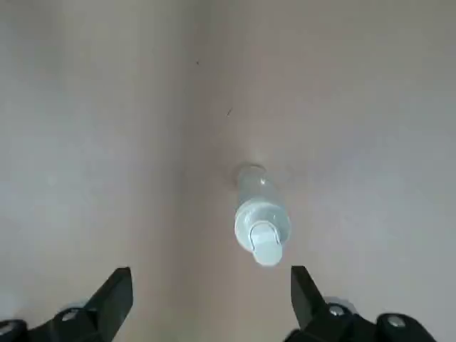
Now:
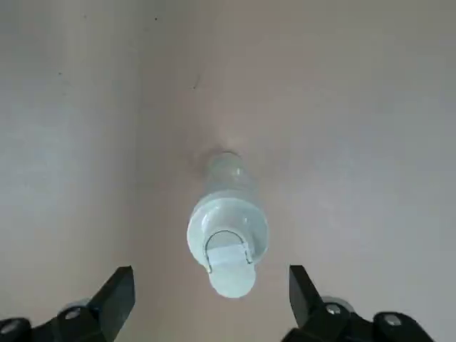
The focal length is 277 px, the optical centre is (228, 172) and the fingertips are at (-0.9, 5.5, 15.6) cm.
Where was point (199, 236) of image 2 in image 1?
[244, 228]
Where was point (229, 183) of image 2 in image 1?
[258, 191]
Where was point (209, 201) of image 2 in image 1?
[248, 204]
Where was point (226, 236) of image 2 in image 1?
[262, 226]
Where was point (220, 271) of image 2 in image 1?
[260, 248]
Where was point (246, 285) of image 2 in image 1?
[277, 257]
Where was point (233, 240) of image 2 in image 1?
[267, 228]
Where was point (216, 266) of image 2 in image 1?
[258, 244]
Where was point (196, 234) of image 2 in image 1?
[241, 227]
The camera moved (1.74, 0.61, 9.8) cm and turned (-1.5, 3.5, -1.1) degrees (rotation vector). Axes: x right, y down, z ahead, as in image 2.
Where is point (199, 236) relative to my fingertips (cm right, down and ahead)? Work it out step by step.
Match in image 1: (244, 228)
Lens distortion: small
Without the rotation = (244, 228) rotated by (1.5, -3.5, 1.1) degrees = (226, 221)
Shift in x = 226 - 199 = 27 px
Pixels from centre = 226 - 228 = -2 px
Depth = (focal length * move right - pixels from centre * move ahead) / shift = (277 * 1.74 - (-2) * 9.8) / 27 = (481.98 - (-19.6)) / 27 = 501.58 / 27 = 18.6 cm
Right of the camera = (x - centre x) * depth / focal length = (199 - 228) * 18.6 / 277 = -1.9 cm
Down from the camera = (y - centre y) * depth / focal length = (236 - 172) * 18.6 / 277 = 4.3 cm
From the fingertips = (right, down, depth) - fingertips = (-1.9, 4.3, 18.6) - (-0.9, 5.5, 15.6) = (-1.0, -1.2, 3.0) cm
If I closed now, would that point be between the fingertips? no
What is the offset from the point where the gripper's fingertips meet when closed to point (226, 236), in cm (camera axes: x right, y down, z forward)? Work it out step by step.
Match in image 1: (262, 226)
Lens distortion: small
Without the rotation = (262, 226) rotated by (1.5, -3.5, 1.1) degrees = (244, 219)
Shift in x = 244 - 226 = 18 px
Pixels from centre = 244 - 228 = 16 px
Depth = (focal length * move right - pixels from centre * move ahead) / shift = (277 * 1.74 - 16 * 9.8) / 18 = (481.98 - 156.8) / 18 = 325.18 / 18 = 18.1 cm
Right of the camera = (x - centre x) * depth / focal length = (226 - 228) * 18.1 / 277 = -0.1 cm
Down from the camera = (y - centre y) * depth / focal length = (236 - 172) * 18.1 / 277 = 4.2 cm
From the fingertips = (right, down, depth) - fingertips = (-0.1, 4.2, 18.1) - (-0.9, 5.5, 15.6) = (0.8, -1.3, 2.5) cm
If I closed now, would that point be between the fingertips? no
